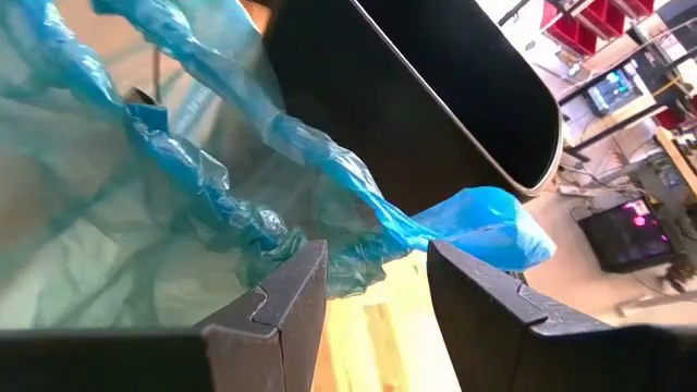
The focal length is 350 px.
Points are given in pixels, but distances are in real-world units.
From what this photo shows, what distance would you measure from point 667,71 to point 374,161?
3.404 m

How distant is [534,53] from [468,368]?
496.2 centimetres

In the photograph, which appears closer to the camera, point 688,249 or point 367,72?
point 367,72

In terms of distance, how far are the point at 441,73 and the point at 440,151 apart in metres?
0.199

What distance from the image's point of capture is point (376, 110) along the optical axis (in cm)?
21.1

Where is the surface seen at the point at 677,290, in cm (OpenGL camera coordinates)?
(261.1, -73.9, -276.2)

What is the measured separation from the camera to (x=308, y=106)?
241 mm

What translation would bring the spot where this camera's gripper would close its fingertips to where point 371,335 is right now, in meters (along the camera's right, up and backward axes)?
(0.019, -0.154, -0.327)

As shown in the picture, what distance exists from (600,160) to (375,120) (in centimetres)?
411.2

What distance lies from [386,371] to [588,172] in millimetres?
3699

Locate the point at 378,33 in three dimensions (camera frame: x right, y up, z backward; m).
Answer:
(0.016, 0.086, -0.184)

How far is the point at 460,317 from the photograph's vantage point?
0.082 meters

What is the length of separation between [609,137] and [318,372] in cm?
430.4

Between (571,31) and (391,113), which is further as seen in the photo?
(571,31)

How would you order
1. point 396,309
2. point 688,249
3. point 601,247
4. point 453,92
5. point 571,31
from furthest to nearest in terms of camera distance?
1. point 571,31
2. point 601,247
3. point 688,249
4. point 396,309
5. point 453,92

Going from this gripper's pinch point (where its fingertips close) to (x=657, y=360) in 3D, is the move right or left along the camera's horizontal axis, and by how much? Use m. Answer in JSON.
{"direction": "right", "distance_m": 0.022}

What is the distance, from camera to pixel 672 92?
2.588 m

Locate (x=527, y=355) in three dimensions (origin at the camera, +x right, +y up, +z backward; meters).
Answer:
(0.030, -0.026, -0.058)

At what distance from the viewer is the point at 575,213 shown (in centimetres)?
309.0

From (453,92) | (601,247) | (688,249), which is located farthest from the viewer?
(601,247)

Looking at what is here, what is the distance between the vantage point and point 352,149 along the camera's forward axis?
239mm

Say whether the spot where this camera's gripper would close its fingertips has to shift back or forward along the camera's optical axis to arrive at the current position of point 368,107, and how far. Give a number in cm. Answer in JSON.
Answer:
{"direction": "forward", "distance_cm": 10.3}

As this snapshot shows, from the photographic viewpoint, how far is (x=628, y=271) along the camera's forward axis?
2821mm

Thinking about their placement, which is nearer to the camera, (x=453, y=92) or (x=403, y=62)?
(x=403, y=62)

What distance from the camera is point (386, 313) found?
46.5 centimetres

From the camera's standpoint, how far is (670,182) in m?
2.610

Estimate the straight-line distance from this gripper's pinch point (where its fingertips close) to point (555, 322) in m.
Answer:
0.056
